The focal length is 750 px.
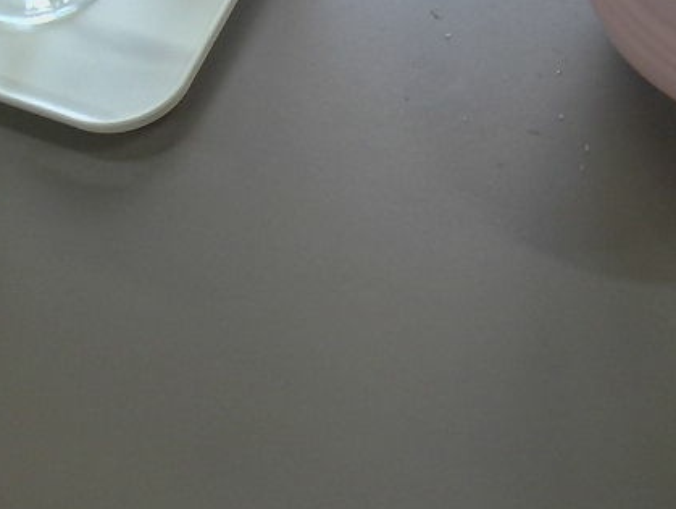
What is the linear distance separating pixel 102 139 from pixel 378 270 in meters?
0.132

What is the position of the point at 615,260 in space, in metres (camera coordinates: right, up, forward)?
(0.112, -0.003, 0.297)

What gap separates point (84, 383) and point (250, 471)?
0.231ft

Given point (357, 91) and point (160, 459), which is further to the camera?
point (357, 91)

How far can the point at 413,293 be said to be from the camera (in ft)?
0.971

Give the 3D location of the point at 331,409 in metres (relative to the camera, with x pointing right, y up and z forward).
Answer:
(-0.002, -0.057, 0.281)

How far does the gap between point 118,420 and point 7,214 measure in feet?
0.328

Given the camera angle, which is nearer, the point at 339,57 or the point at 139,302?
the point at 139,302

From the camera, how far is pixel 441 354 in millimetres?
286

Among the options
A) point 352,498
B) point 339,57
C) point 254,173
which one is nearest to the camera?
point 352,498

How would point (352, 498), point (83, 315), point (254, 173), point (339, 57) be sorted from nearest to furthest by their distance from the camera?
point (352, 498)
point (83, 315)
point (254, 173)
point (339, 57)

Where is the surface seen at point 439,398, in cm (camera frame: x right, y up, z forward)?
(3.8, -5.3, 28.0)

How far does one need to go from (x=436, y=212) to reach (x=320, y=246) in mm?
50

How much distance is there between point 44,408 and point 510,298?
17.8 cm

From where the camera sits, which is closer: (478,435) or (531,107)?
(478,435)

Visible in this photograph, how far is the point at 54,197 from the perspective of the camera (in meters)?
0.318

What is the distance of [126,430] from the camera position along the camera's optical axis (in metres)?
0.281

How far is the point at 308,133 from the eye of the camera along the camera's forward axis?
326mm

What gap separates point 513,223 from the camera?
305mm

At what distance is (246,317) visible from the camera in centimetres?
29.6

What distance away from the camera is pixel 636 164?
31.3 centimetres

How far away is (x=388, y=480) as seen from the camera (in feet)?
0.887

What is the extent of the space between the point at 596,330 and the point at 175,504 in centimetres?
16.7
